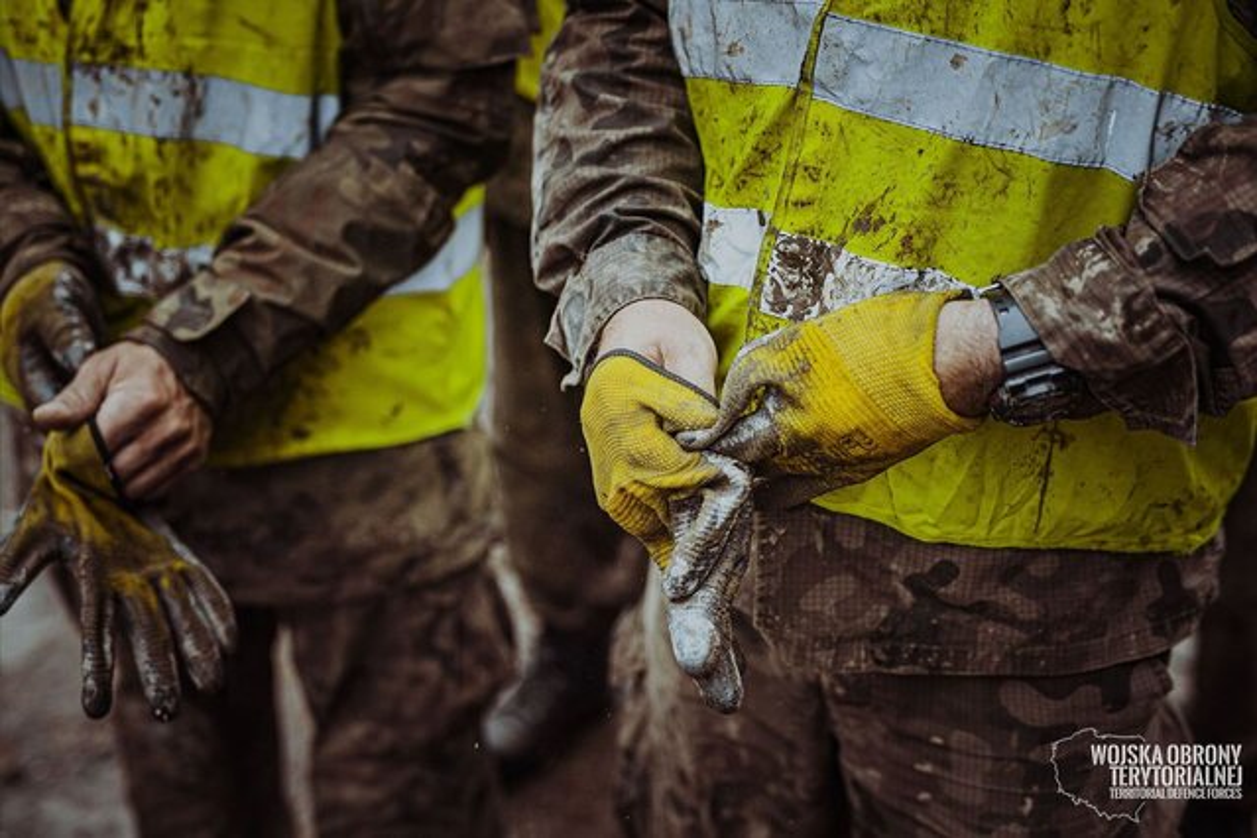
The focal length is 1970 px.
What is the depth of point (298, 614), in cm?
151.2
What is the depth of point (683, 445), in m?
1.091
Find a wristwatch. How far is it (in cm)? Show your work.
Position in the image: (1027, 368)
Edge pixels: (996, 284), (1047, 419)
Size in pixels = √((1047 − 996)² + (419 − 284)²) = 144 px
Physical size ≈ 7.7 cm
Depth = focal length × physical size / size in pixels = 1970 × 7.7 / 144 = 105.3 cm
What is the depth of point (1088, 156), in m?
1.099
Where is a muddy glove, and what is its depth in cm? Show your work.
Position in the image: (671, 506)
Edge pixels: (620, 353), (738, 703)
Size in pixels = √((738 − 620)² + (703 − 353)²) = 369 px
Physical size ≈ 20.5 cm
Depth = focal length × physical size / size in pixels = 1970 × 20.5 / 369 = 109.4 cm
